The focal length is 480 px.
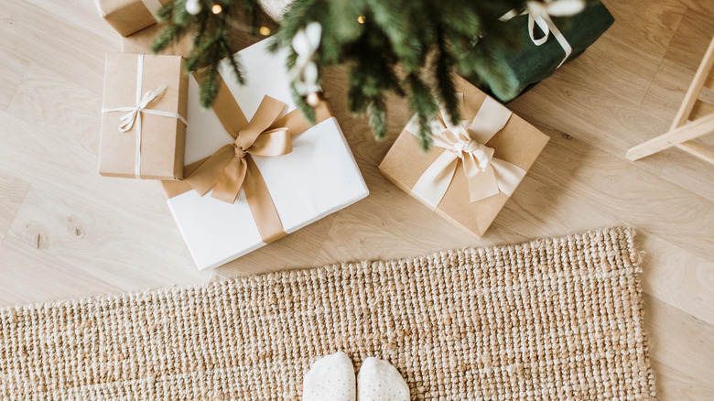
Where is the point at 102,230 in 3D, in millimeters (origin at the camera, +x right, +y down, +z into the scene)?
(-543, 63, 1028)

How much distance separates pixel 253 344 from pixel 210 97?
0.57 meters

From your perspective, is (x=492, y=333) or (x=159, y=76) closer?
(x=159, y=76)

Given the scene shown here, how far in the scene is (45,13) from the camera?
1036 millimetres

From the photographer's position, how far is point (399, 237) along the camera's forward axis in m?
1.02

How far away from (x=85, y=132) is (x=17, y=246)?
283 millimetres

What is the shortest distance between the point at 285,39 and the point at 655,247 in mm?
911

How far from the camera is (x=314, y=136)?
2.93 ft

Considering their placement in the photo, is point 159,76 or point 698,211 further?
point 698,211

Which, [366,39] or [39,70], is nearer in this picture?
[366,39]

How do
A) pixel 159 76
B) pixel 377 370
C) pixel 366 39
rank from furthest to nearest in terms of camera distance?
pixel 377 370 > pixel 159 76 > pixel 366 39

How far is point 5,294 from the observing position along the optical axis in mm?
1027

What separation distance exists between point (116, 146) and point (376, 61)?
0.51 meters

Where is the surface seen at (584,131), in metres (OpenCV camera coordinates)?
(0.48, -0.15, 1.02)

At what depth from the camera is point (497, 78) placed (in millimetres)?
538

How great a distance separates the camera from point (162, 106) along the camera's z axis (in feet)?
2.68

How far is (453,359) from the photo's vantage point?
995 mm

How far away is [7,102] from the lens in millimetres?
1038

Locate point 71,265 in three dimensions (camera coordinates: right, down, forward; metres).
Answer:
(-0.61, 0.14, 1.03)

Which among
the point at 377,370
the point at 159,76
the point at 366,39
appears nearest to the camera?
the point at 366,39

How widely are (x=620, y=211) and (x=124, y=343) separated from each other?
42.3 inches

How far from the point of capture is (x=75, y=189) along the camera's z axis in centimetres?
103

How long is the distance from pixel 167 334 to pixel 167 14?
26.2 inches
